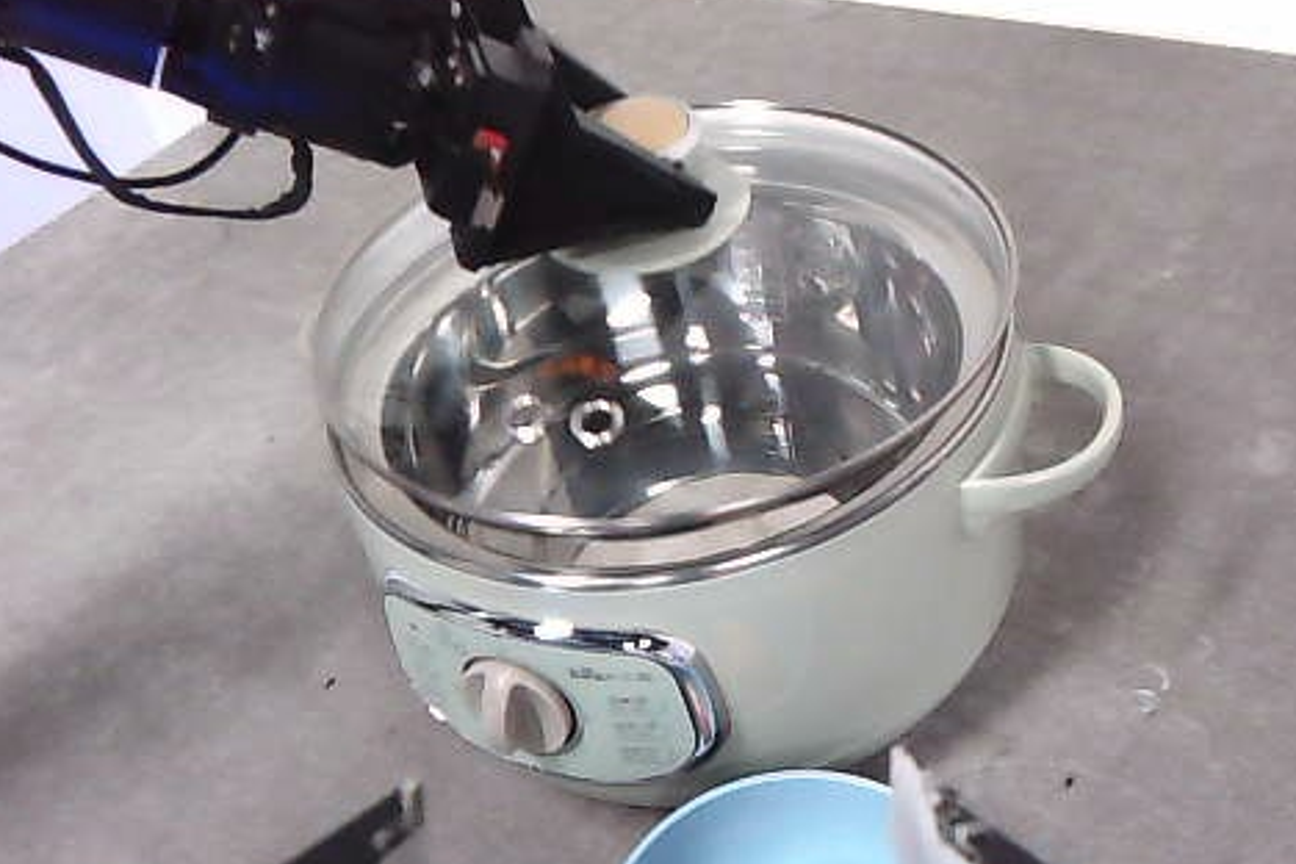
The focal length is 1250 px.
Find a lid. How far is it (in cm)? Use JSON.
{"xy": [654, 411], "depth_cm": 52.0}
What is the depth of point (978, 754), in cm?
45.5
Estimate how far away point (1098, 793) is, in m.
0.44
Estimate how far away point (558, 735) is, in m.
0.39
